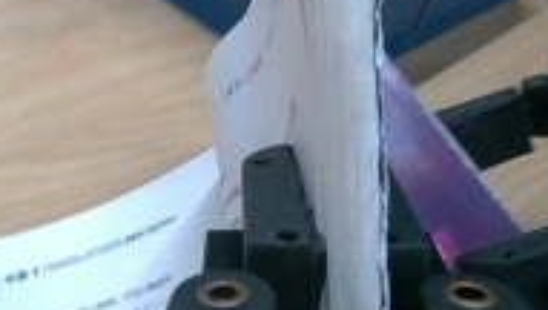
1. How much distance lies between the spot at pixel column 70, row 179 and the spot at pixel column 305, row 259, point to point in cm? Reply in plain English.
My estimate is 17.0 cm.
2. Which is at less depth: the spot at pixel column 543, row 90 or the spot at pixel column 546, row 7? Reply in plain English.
Closer: the spot at pixel column 543, row 90
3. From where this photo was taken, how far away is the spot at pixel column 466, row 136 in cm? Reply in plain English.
That's 21.0 cm.
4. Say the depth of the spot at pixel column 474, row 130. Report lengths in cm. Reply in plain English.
About 21.0 cm.
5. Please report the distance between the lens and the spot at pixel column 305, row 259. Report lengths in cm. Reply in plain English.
8.2 cm.
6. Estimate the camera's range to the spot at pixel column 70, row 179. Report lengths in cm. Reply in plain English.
About 23.2 cm from the camera.
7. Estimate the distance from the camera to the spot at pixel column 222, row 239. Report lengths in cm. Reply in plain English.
9.7 cm.
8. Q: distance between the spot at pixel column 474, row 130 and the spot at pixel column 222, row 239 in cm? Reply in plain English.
Around 13.8 cm, point to point.
